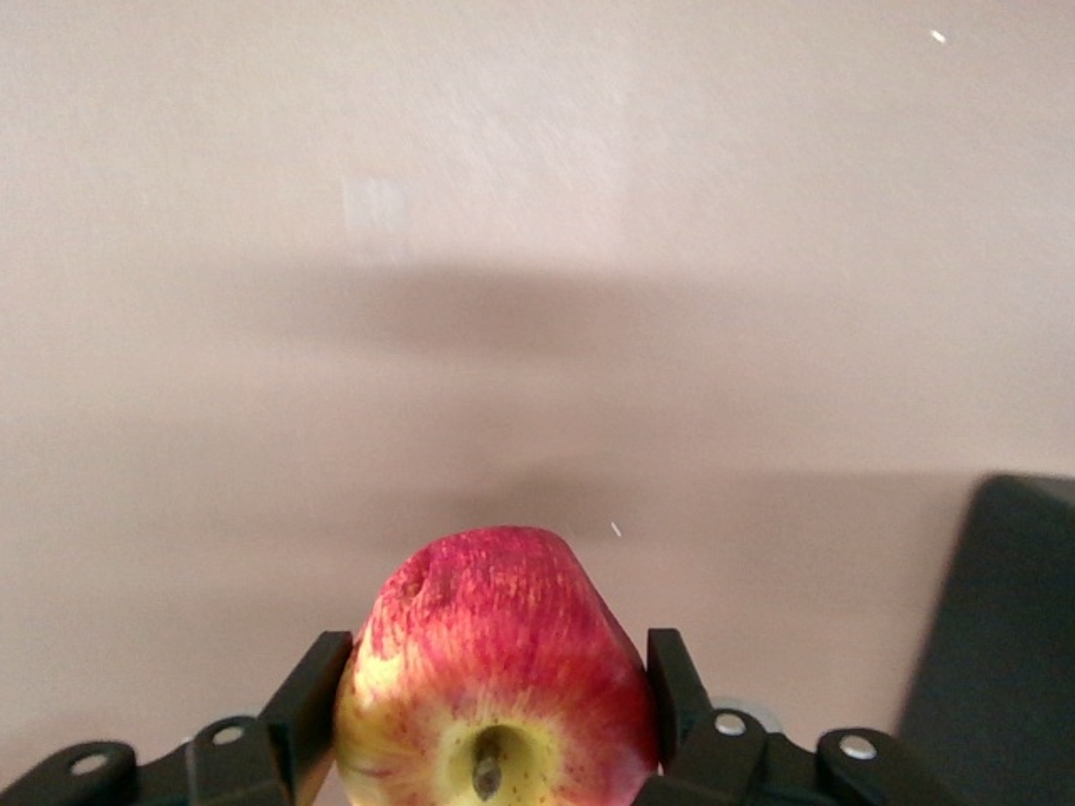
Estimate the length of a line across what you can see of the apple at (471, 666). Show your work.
Real size ≈ 6.1 cm
Edges: (348, 666), (642, 666)
Apparent size = 642 - 348 = 294 px
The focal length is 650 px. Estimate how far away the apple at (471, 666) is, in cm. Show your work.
Depth = focal length * real size / apparent size = 650 * 6.1 / 294 = 13.5 cm
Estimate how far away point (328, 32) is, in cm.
22.4
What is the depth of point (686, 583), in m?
0.294
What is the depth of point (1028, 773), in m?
0.231
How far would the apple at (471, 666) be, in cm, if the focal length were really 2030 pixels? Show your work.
Depth = focal length * real size / apparent size = 2030 * 6.1 / 294 = 42.1 cm
